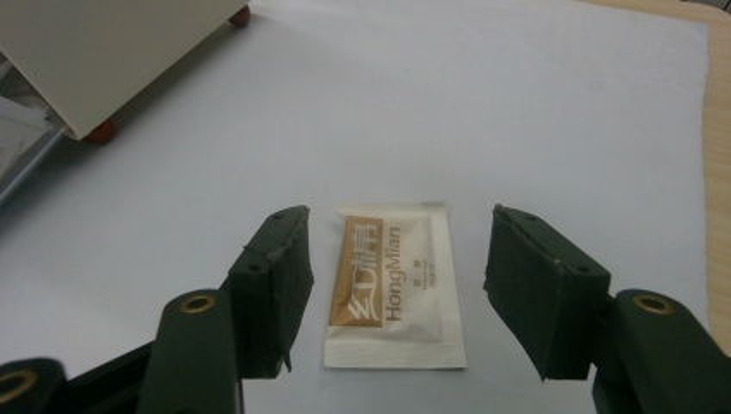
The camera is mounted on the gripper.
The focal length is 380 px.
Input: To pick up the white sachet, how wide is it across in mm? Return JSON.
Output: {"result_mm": 48}
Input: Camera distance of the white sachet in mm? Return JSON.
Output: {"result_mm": 139}
